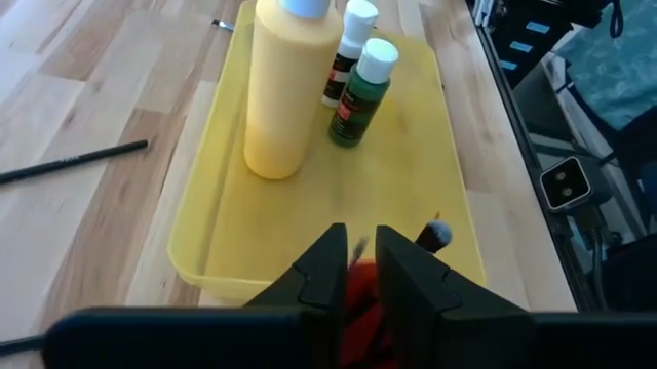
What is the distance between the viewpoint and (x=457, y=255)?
23.0 centimetres

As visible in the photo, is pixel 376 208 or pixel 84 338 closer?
pixel 84 338

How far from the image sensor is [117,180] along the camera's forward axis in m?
0.247

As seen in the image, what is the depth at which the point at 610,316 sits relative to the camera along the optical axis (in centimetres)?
3.6

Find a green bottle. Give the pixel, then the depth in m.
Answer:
(358, 100), 0.272 m

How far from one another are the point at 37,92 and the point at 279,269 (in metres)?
0.245

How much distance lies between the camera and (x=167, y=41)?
0.334m

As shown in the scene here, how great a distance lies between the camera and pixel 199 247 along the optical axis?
0.771ft

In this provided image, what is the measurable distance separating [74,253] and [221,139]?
0.437ft

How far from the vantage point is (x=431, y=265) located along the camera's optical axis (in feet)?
0.245

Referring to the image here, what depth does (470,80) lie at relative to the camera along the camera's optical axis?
1.436ft

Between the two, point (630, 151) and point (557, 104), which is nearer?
point (630, 151)

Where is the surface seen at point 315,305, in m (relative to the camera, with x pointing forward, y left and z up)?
(0.059, 0.003, -0.021)

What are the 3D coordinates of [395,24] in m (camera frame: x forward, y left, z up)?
(0.461, -0.091, 0.228)

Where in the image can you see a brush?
(434,236)

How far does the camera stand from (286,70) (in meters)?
0.185

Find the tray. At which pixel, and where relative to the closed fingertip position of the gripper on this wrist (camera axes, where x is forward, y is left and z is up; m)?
(210, 221), offset (0.139, 0.100, -0.007)

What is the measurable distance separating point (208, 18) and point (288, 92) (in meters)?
0.241

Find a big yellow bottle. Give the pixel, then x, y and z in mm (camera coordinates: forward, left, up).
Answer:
[279,87], at (196, 30, 59)

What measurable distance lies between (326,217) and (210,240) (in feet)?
0.301

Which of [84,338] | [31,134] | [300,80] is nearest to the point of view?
[84,338]
